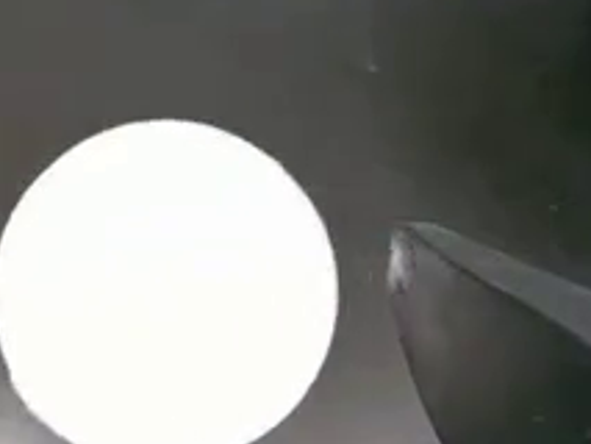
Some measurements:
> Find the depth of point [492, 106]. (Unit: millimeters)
Maybe 198 mm.
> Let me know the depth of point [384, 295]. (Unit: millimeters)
192 mm, roughly.
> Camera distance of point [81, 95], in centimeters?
Maybe 17.8 cm.
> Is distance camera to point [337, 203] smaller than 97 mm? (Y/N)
N
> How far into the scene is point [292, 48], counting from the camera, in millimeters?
Looks like 188 mm.
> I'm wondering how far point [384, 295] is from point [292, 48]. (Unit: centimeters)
They're about 5.2 cm apart.
